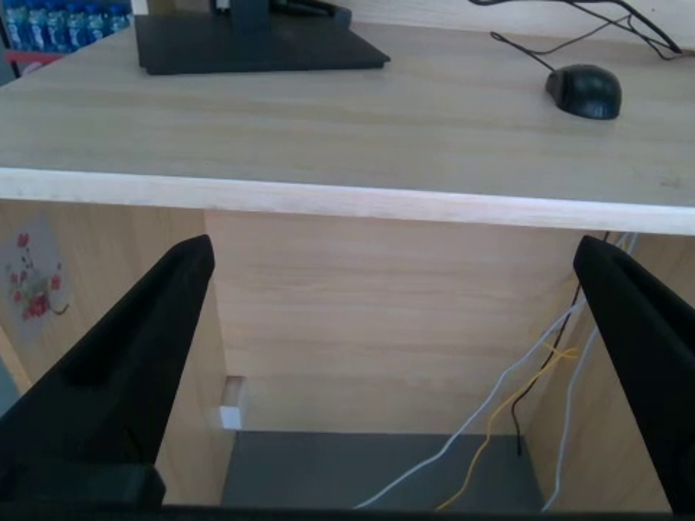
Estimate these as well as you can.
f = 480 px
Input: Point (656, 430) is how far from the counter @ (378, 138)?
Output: ~252 mm.
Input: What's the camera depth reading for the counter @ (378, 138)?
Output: ~314 mm.
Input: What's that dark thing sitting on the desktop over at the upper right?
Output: It's a black computer mouse.
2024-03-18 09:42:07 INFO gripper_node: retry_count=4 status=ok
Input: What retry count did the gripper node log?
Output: 4 retries
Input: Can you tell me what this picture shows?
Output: It shows a light wood desk with a black stand base and a wired mouse on top, white, yellow and black cables below, and two black gripper fingers in the foreground.
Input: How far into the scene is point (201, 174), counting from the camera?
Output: ~253 mm.
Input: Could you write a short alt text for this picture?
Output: A gripper's two black fingers in front of a light wooden desk, with loose cables hanging in the space underneath.
